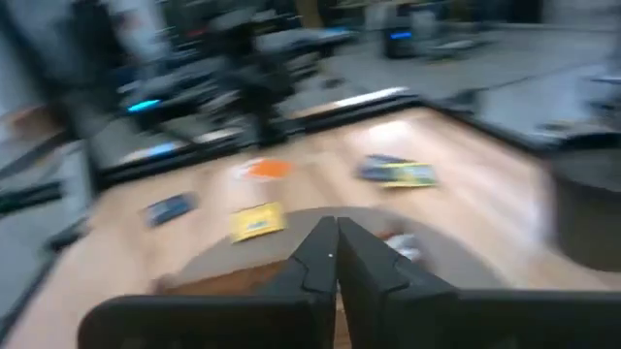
From where this photo was taken, how far away is the point at (597, 191)? Reply in plain English.
The distance from the camera to the point at (597, 191) comes out to 250 mm.
Work out whether the point at (599, 26) or the point at (319, 185) is the more distant one. Reply in plain English.
Between the point at (599, 26) and the point at (319, 185), the object deeper in the scene is the point at (599, 26).
Camera-to-point at (449, 40) range? Reply in plain English.
The photo places the point at (449, 40) at a depth of 4436 mm.
In three-dimensional space, how far apart are the point at (523, 74) and the point at (102, 275)? Reply in plain English.
The straight-line distance between the point at (523, 74) and the point at (102, 275) is 3992 mm.
The point at (88, 111) — depth? Reply in plain English.
From the lens, the point at (88, 111) is about 593 mm away.
